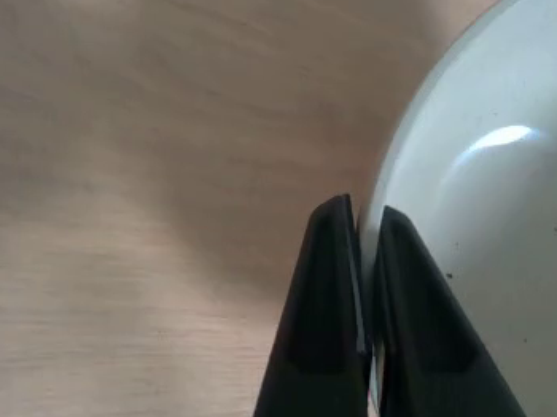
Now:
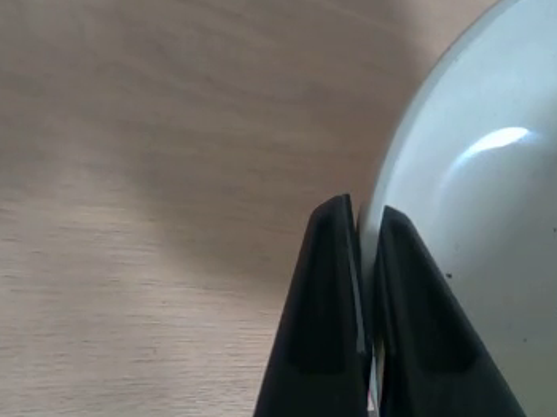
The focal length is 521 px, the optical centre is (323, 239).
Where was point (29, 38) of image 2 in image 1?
[26, 50]
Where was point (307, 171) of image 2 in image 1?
[311, 184]
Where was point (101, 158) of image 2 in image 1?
[98, 173]
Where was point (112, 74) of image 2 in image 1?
[111, 86]
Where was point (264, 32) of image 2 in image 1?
[270, 42]
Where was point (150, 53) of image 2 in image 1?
[151, 64]
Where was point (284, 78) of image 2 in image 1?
[288, 89]
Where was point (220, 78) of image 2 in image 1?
[223, 90]
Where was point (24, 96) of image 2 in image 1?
[20, 109]
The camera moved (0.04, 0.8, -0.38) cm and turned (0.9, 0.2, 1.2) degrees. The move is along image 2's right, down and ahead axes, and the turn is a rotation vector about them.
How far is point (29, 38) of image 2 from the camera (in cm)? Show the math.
Same point in image 1: (26, 50)
Lens distortion: small
Corrected for the turn = (26, 50) rotated by (-0.9, -0.2, -1.2) degrees = (21, 65)
Shift in y = 65 - 38 = 27 px
Pixels from centre = 65 - 239 = -174 px
Depth = (focal length * move down - pixels from centre * move ahead) / shift = (521 * 0.8 - (-174) * (-0.38)) / 27 = (416.8 - 66.12) / 27 = 350.68 / 27 = 13.0 cm
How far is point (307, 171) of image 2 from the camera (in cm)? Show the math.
Same point in image 1: (311, 184)
Lens distortion: small
Corrected for the turn = (311, 184) rotated by (-0.9, -0.2, -1.2) degrees = (308, 193)
Shift in y = 193 - 171 = 22 px
Pixels from centre = 193 - 239 = -46 px
Depth = (focal length * move down - pixels from centre * move ahead) / shift = (521 * 0.8 - (-46) * (-0.38)) / 22 = (416.8 - 17.48) / 22 = 399.32 / 22 = 18.2 cm
